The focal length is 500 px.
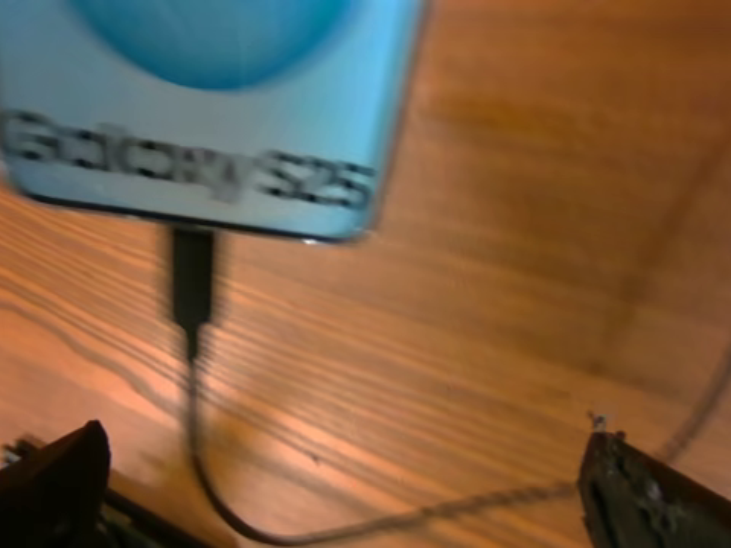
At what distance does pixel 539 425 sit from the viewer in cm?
28.9

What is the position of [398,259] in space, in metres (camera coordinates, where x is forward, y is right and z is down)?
(0.309, 0.020, -0.009)

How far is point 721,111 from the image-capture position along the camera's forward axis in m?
0.244

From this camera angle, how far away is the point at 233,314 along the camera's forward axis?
14.11 inches

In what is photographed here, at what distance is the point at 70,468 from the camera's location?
0.080 meters

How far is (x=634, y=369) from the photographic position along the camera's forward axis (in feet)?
0.881

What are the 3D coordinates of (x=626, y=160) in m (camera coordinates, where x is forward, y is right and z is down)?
(0.260, 0.135, -0.059)

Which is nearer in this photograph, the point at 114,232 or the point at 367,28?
the point at 367,28

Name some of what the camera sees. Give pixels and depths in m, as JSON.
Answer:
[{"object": "charger", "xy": [192, 289], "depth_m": 0.106}, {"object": "phone", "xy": [192, 92], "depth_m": 0.079}]

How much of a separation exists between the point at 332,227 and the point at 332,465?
0.946 ft

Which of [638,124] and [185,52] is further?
[638,124]

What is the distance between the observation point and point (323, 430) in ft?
1.119

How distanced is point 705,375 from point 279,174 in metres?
0.264

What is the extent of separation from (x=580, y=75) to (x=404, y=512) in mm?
283

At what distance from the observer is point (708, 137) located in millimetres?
246

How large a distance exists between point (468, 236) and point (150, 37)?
23.7 cm

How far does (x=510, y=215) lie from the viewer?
0.283 meters

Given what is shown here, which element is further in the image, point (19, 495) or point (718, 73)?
point (718, 73)
